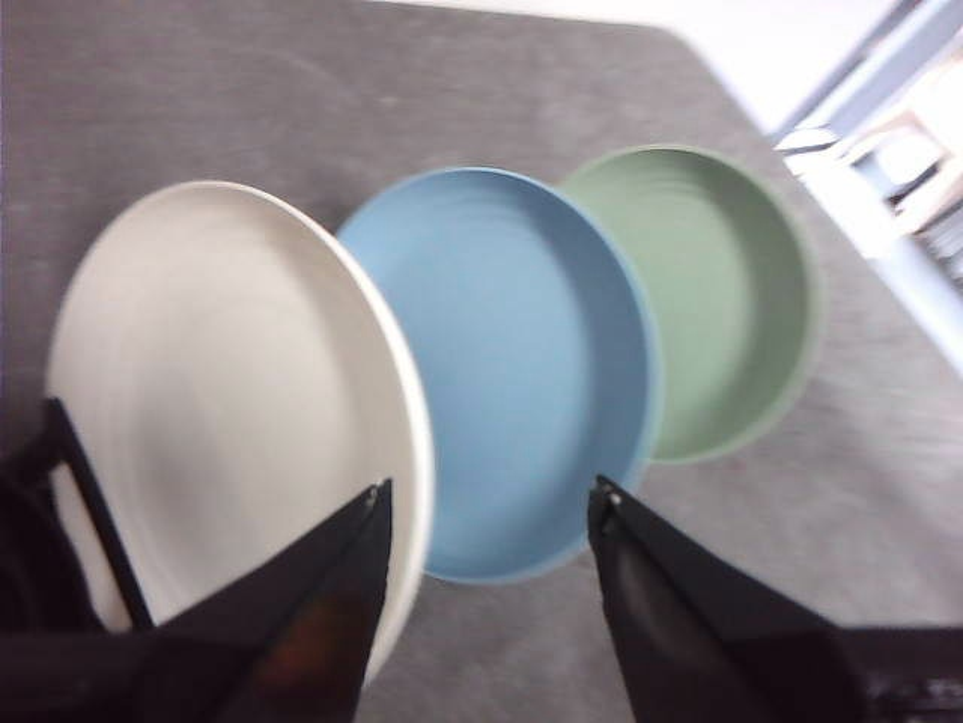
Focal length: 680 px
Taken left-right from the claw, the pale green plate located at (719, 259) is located 5.5 in to the right.
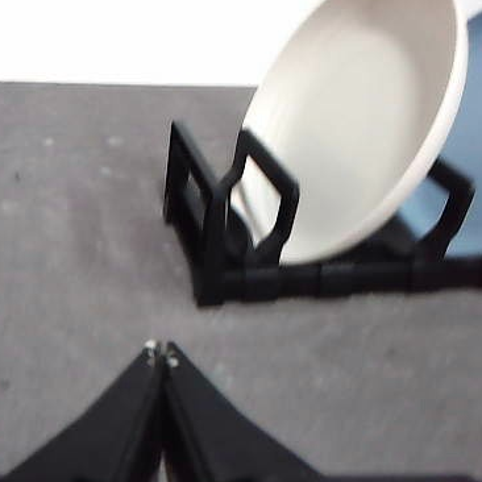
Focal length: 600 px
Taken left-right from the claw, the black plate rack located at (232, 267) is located 1.8 in to the right.
